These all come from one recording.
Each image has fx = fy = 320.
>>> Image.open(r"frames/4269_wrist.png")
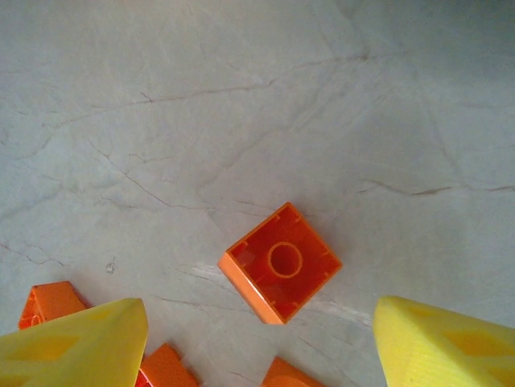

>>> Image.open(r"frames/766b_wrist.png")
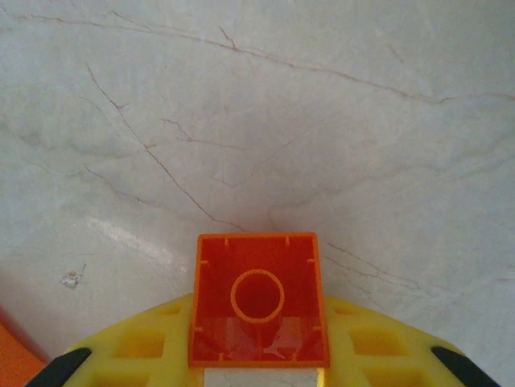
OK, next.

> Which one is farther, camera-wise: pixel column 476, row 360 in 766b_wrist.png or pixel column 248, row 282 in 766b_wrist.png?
pixel column 476, row 360 in 766b_wrist.png
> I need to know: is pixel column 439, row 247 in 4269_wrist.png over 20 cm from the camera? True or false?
False.
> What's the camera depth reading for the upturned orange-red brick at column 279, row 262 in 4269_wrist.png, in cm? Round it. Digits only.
12
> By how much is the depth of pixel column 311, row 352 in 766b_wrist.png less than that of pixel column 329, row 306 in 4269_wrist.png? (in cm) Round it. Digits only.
6
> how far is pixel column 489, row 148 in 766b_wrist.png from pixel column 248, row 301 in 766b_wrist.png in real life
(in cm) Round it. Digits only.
8
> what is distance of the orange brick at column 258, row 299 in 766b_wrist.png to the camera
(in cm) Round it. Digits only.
9
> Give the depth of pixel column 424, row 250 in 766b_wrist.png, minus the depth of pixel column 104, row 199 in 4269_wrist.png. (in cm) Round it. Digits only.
-7
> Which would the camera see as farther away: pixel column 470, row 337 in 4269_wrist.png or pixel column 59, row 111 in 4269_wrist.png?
pixel column 59, row 111 in 4269_wrist.png
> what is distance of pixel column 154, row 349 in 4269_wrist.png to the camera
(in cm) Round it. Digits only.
17
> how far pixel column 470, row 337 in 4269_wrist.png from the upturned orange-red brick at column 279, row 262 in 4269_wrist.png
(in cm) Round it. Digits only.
6
